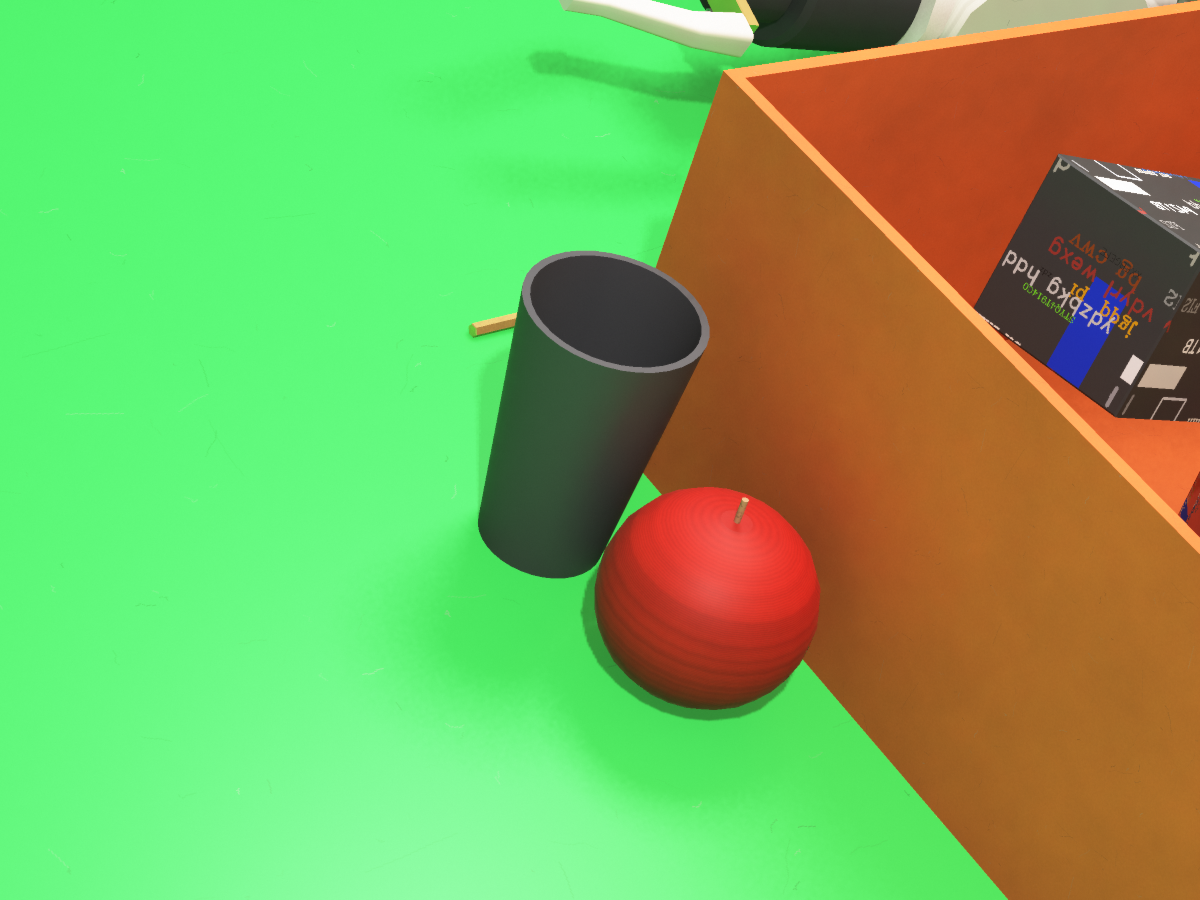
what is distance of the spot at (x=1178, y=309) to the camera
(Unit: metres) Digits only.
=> 1.09
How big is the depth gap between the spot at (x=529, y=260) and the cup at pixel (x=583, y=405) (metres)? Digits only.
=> 0.21
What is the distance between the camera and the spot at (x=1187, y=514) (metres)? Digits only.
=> 1.28
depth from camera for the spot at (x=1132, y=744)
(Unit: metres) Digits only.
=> 1.06
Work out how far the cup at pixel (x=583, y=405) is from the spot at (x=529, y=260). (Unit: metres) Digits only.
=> 0.22
